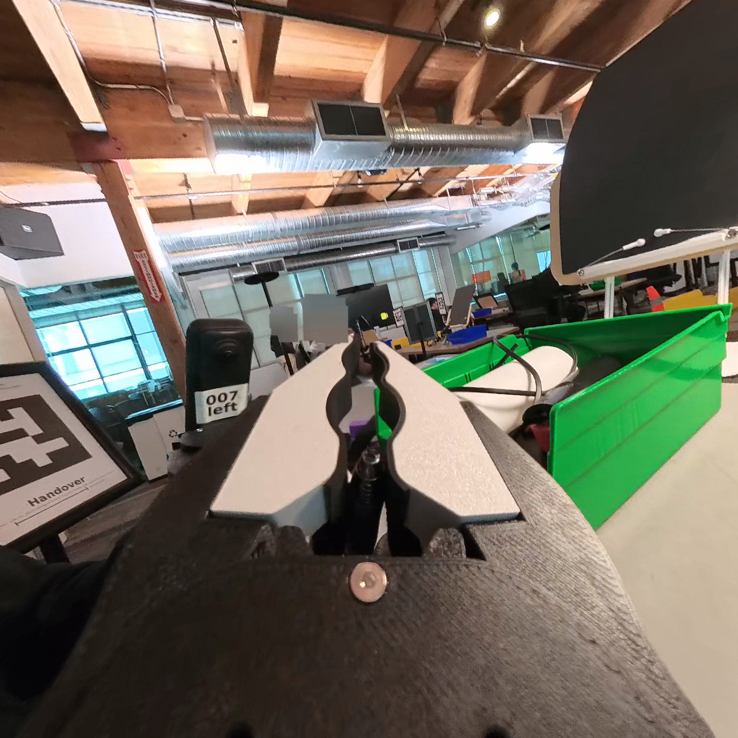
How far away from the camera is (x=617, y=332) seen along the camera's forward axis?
14.55 inches

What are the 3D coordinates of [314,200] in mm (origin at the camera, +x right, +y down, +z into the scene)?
(-863, -2669, 4915)

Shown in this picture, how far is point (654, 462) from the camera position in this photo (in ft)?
0.787

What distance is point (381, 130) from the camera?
108.13 inches

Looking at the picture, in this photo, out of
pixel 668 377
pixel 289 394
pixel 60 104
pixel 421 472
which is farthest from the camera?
pixel 60 104

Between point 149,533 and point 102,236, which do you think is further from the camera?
point 102,236

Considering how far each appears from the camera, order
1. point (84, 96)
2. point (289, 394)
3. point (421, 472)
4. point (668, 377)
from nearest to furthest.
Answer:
point (421, 472), point (289, 394), point (668, 377), point (84, 96)

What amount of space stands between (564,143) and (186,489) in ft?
17.696

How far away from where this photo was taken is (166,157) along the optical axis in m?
2.693

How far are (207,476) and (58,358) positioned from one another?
19.302 ft

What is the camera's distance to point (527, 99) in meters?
4.050

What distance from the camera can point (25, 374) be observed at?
0.571 m

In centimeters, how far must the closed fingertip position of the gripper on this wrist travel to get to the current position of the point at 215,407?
15.6

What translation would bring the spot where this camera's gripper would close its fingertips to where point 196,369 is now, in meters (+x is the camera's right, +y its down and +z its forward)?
(-0.123, 0.015, 0.072)

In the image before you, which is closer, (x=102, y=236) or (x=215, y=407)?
(x=215, y=407)

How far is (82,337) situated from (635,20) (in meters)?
7.436

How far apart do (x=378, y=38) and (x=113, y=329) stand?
190.51 inches

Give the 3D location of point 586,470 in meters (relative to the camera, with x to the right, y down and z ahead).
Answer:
(0.134, 0.063, 0.191)

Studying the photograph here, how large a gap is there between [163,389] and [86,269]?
165.8 centimetres

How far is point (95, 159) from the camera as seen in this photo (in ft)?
8.122

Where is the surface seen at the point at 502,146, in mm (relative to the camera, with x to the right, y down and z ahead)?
(1549, -2587, 3602)

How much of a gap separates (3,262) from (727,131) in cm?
490.8

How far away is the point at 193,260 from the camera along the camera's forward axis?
183.60 inches

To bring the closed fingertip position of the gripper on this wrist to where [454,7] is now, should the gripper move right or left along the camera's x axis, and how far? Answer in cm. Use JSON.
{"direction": "right", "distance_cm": 61.4}

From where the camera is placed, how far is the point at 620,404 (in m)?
0.204

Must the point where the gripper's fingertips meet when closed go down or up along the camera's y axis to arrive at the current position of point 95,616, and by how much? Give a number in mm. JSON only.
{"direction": "down", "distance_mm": 55}

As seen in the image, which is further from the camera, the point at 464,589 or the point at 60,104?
the point at 60,104
